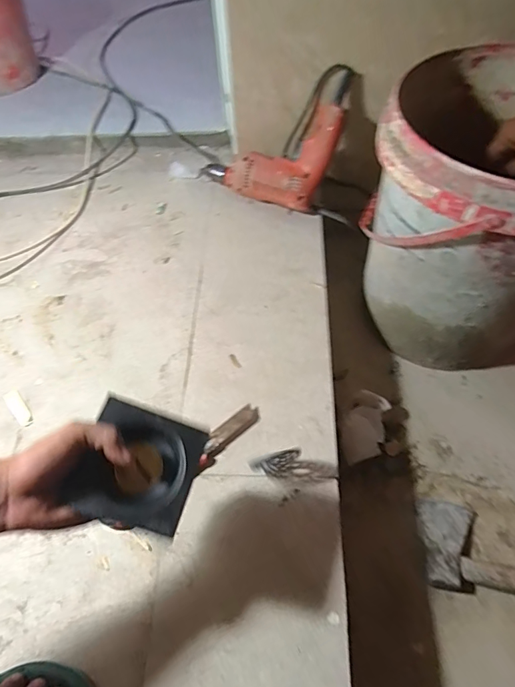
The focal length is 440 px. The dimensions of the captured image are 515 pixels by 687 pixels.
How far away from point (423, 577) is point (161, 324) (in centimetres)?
48.9

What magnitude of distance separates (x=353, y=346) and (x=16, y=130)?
2.731ft

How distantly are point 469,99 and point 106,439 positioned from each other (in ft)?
2.26

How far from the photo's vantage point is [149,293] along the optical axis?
0.70 meters

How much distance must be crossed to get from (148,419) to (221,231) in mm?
455

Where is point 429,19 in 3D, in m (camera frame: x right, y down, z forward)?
(0.253, -0.477, 0.649)

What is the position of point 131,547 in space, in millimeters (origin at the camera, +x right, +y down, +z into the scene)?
(-139, 226, 489)

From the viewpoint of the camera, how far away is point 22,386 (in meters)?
0.61

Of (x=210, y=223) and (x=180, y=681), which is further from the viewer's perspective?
(x=210, y=223)

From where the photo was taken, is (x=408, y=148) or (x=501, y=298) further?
(x=501, y=298)

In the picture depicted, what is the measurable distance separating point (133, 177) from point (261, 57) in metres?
0.34

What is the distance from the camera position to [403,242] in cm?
56.3

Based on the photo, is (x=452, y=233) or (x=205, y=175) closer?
(x=452, y=233)

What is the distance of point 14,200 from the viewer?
84.5cm

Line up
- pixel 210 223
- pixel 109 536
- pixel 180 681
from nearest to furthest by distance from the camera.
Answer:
pixel 180 681, pixel 109 536, pixel 210 223

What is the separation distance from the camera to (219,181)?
825 millimetres

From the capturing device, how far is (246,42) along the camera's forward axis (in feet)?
2.22

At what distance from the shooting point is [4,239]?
789 millimetres

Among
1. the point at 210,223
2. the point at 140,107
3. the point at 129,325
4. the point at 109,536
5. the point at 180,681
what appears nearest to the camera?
the point at 180,681

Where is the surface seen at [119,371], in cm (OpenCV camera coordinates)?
(-19.3, 4.0, 61.6)

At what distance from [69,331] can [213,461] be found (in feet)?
1.00

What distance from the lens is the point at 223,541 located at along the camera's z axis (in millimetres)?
486

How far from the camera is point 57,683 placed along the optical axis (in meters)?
0.41
